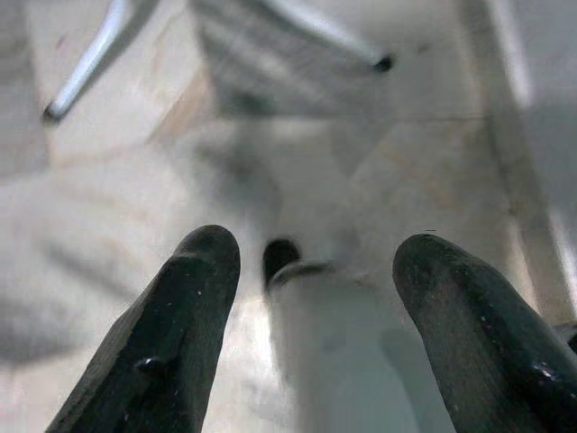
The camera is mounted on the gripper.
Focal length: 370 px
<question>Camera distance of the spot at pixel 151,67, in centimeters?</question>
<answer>65.1cm</answer>
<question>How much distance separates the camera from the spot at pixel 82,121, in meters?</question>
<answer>0.640m</answer>
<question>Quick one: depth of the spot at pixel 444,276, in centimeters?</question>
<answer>7.7cm</answer>
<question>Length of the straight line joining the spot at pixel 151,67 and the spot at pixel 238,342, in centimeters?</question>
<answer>50.4cm</answer>
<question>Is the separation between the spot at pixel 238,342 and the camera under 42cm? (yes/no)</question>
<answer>no</answer>
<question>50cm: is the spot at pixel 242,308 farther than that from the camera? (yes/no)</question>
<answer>yes</answer>
